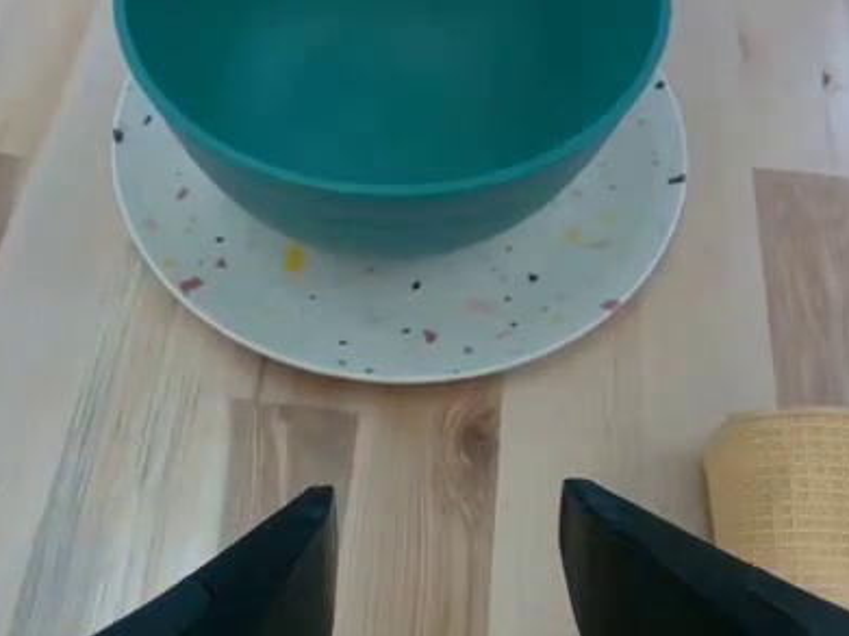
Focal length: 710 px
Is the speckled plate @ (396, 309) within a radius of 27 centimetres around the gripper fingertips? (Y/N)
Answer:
Y
